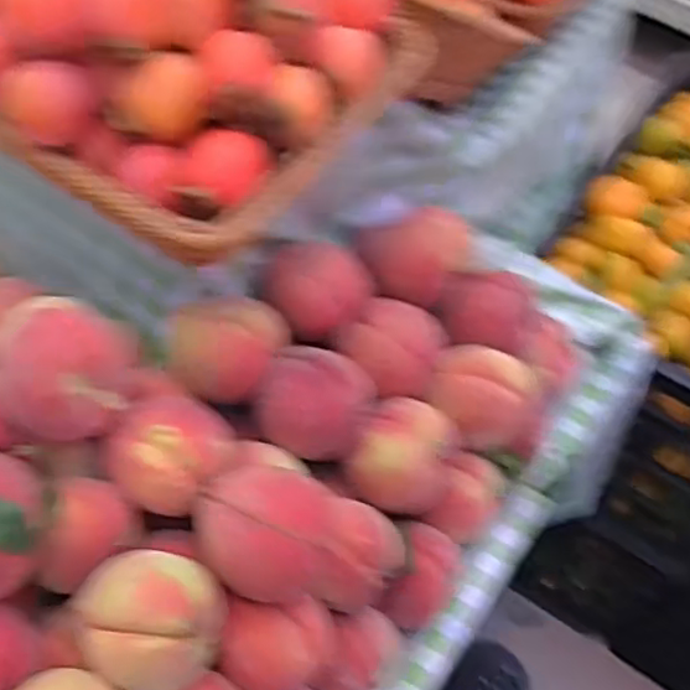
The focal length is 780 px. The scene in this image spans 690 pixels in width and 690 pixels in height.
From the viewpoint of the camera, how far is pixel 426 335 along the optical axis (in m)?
0.547

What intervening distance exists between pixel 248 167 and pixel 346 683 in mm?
317

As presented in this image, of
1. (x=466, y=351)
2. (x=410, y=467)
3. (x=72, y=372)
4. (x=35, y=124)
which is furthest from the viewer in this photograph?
(x=466, y=351)

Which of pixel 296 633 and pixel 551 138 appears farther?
pixel 551 138

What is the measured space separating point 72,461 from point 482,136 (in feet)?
1.454

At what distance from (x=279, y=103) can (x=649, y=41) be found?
1.315m

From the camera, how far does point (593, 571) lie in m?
1.041

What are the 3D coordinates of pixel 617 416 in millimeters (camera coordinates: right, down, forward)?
(234, 68, 724)

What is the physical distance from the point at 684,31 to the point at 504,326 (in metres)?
1.232

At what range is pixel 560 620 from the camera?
43.80 inches

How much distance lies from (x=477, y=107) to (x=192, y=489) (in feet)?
1.566

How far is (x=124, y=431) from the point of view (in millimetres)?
433

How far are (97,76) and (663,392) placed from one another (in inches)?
23.05

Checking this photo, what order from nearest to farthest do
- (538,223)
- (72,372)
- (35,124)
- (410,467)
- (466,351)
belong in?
(72,372)
(35,124)
(410,467)
(466,351)
(538,223)

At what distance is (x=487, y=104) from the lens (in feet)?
2.472

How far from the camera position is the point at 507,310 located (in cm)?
59.4

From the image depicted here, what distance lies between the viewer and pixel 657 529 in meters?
0.944

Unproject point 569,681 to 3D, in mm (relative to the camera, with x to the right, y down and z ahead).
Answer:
(321, 493, 1136)

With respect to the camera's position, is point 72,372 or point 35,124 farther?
point 35,124

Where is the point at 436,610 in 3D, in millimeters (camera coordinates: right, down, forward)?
(62, 186, 536)

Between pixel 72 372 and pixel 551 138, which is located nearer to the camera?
pixel 72 372

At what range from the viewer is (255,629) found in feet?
1.406

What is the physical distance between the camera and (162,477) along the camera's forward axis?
0.426 meters
